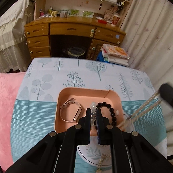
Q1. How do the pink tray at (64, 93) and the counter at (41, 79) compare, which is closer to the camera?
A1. pink tray

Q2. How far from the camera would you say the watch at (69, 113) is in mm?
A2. 225

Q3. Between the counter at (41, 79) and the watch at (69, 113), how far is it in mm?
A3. 163

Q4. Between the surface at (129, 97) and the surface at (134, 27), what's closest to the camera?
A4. surface at (129, 97)

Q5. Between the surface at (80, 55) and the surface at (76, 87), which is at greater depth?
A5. surface at (80, 55)

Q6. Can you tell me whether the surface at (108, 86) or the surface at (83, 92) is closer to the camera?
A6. surface at (83, 92)

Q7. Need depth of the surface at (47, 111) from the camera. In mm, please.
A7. 217

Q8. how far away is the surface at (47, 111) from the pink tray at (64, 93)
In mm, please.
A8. 78

